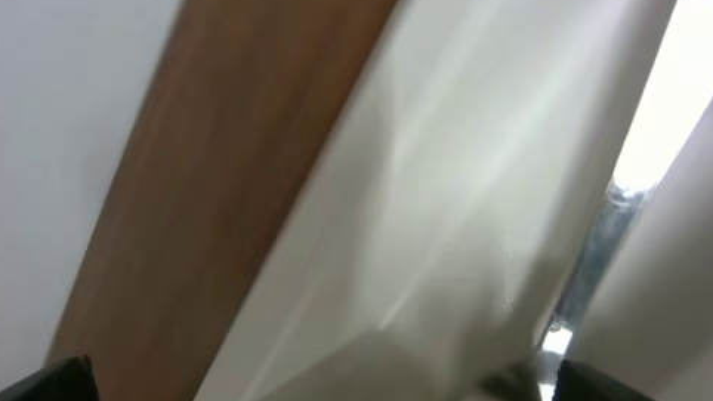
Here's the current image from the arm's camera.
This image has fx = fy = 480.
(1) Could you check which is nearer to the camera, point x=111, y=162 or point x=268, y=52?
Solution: I'd say point x=268, y=52.
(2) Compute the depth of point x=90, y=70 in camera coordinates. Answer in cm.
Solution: 26.4cm or so.
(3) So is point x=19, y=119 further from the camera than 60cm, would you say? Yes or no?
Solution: no
